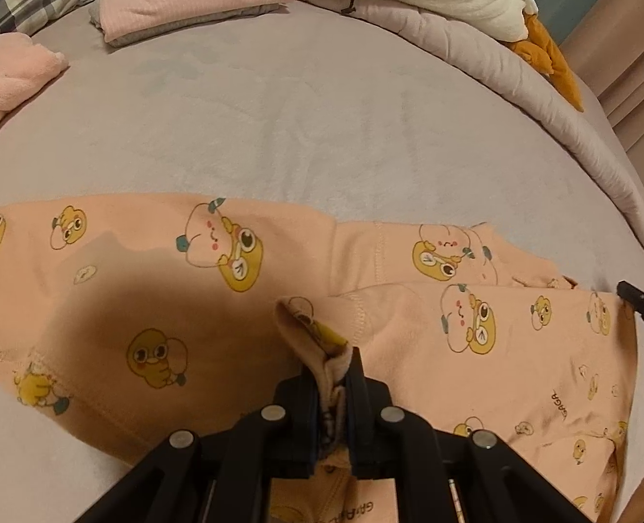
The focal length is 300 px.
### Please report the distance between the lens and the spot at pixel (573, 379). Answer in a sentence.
The depth at the spot at pixel (573, 379) is 16.2 cm.

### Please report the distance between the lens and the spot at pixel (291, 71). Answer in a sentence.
The depth at the spot at pixel (291, 71) is 23.1 cm.

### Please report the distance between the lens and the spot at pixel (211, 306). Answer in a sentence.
The depth at the spot at pixel (211, 306) is 11.8 cm.

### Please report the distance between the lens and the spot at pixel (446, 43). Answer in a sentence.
The depth at the spot at pixel (446, 43) is 35.1 cm.

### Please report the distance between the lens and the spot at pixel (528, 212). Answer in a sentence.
The depth at the spot at pixel (528, 212) is 24.5 cm.

